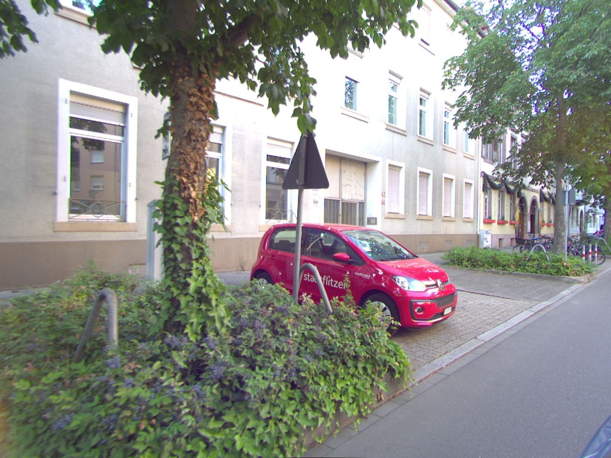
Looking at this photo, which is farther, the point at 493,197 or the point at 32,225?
the point at 493,197

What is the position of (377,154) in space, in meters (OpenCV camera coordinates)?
(2.80, -2.76, 14.51)

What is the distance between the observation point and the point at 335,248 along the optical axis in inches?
265

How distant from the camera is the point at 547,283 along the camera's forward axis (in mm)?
9721

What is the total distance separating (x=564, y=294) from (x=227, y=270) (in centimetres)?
809

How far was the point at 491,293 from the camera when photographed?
833 cm

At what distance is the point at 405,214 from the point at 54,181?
1243 centimetres

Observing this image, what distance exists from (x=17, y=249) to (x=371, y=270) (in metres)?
6.26

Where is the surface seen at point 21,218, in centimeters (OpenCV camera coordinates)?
(-510, -18, 703)

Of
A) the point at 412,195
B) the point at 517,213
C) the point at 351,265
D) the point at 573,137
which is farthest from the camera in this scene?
the point at 517,213

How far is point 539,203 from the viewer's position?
101 feet

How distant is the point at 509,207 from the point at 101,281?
26.0 metres

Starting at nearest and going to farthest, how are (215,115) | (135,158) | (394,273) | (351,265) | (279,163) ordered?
1. (215,115)
2. (394,273)
3. (351,265)
4. (135,158)
5. (279,163)

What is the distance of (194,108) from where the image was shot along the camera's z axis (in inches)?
115

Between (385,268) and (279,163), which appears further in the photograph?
(279,163)

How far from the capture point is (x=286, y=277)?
638 centimetres

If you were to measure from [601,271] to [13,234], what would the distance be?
1676 centimetres

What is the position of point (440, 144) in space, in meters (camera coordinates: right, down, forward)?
(6.56, -3.93, 18.09)

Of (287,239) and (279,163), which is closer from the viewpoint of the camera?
(287,239)

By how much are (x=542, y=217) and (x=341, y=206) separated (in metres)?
25.1

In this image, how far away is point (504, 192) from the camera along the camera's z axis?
2494cm

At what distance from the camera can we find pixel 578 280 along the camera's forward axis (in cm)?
1032

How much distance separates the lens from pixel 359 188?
48.4 feet
